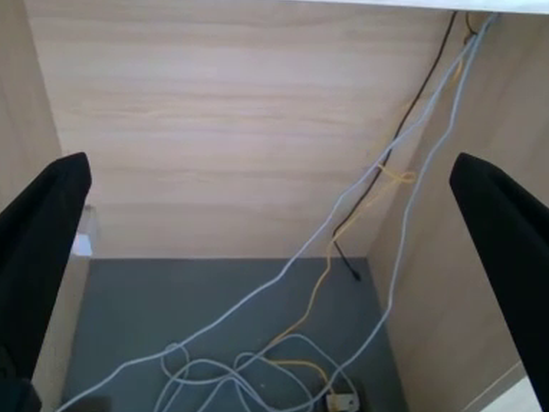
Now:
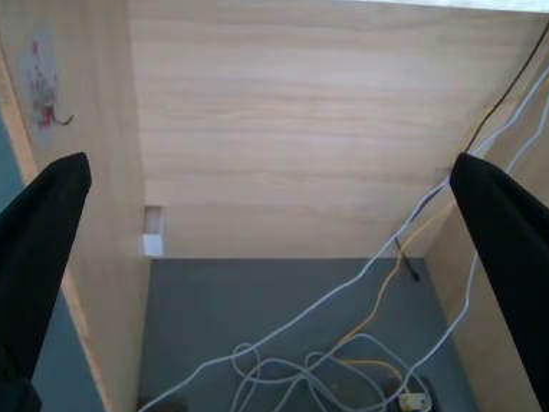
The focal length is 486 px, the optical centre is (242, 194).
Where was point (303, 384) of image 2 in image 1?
[230, 384]
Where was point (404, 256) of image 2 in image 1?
[342, 255]
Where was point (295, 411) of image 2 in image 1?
[219, 411]
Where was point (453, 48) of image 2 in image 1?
[360, 44]
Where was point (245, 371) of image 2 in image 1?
[172, 371]
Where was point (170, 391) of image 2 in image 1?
[88, 390]
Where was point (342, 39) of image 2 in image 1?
[244, 36]
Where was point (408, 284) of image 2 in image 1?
[347, 284]
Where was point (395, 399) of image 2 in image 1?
[322, 400]
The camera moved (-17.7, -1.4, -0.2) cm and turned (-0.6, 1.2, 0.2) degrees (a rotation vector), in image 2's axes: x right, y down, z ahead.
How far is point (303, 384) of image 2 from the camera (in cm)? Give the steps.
In image 1: (230, 384)
Lens distortion: small
With the camera's turn undone = (230, 384) rotated by (0.6, -1.2, -0.2) degrees = (221, 378)
Parallax in x = 221 - 303 = -82 px
Pixels from centre = 221 - 242 = -21 px
Depth = (focal length * move right - pixels from centre * move ahead) / parallax = (486 * (-17.7) - (-21) * (-0.2)) / (-82) = (-8602.2 - 4.2) / (-82) = -8606.4 / (-82) = 105.0 cm
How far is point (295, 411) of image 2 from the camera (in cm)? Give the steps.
In image 1: (219, 411)
Lens distortion: small
With the camera's turn undone = (219, 411) rotated by (0.6, -1.2, -0.2) degrees = (210, 405)
Parallax in x = 210 - 295 = -85 px
Pixels from centre = 210 - 242 = -32 px
Depth = (focal length * move right - pixels from centre * move ahead) / parallax = (486 * (-17.7) - (-32) * (-0.2)) / (-85) = (-8602.2 - 6.4) / (-85) = -8608.6 / (-85) = 101.3 cm
